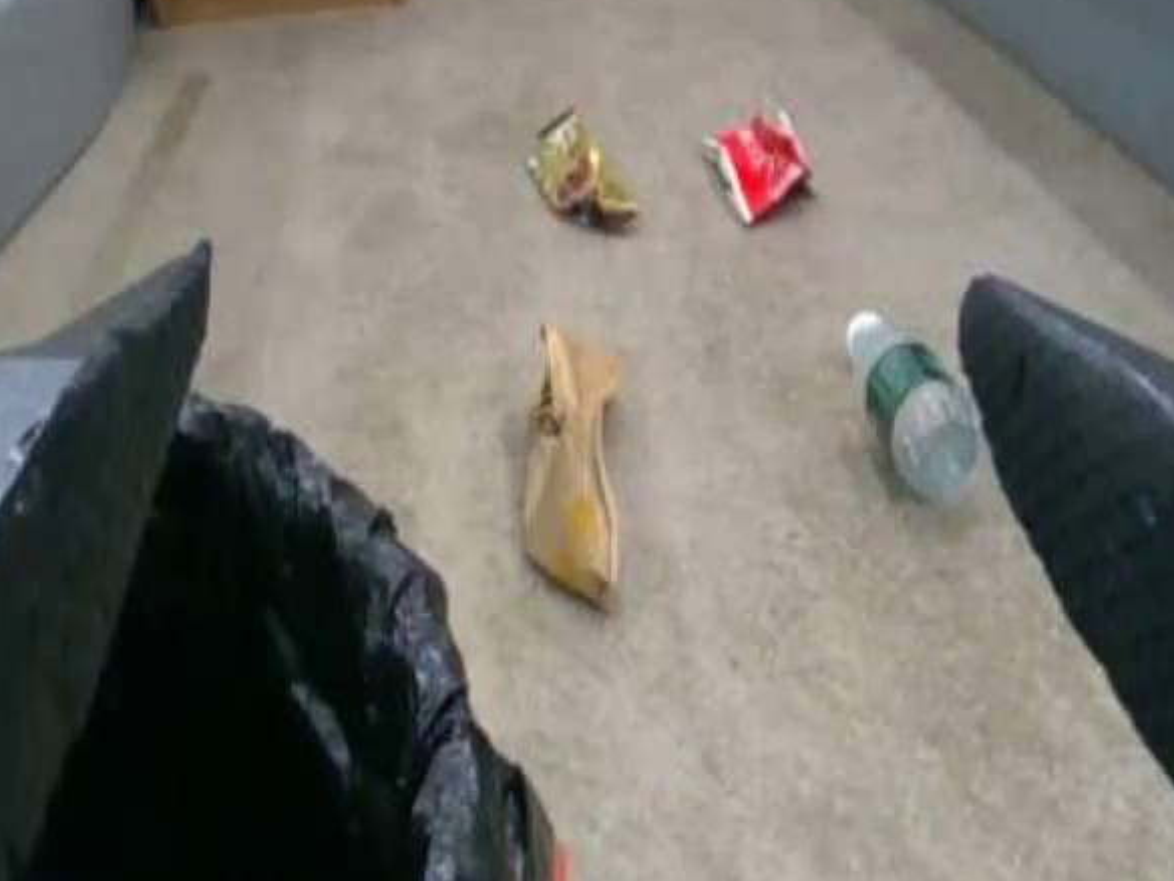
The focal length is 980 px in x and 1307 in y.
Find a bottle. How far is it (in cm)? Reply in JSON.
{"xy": [921, 411], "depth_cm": 65.4}
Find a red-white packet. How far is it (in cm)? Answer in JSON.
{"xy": [760, 159], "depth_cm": 102.4}
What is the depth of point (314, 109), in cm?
128.6
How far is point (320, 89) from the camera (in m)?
1.334
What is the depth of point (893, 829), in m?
0.511
